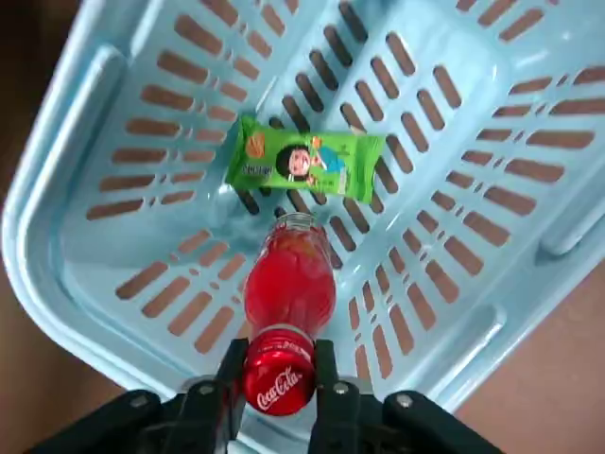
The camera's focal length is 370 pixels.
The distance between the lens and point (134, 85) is 7.0 inches.
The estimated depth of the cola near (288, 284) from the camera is 6.9 inches.
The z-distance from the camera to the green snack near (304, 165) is 11.6 inches.
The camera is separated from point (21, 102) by 13.8 inches.
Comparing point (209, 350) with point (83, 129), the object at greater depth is point (209, 350).
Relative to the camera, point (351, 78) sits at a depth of 12.1 inches.
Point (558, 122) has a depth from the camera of 7.8 inches.
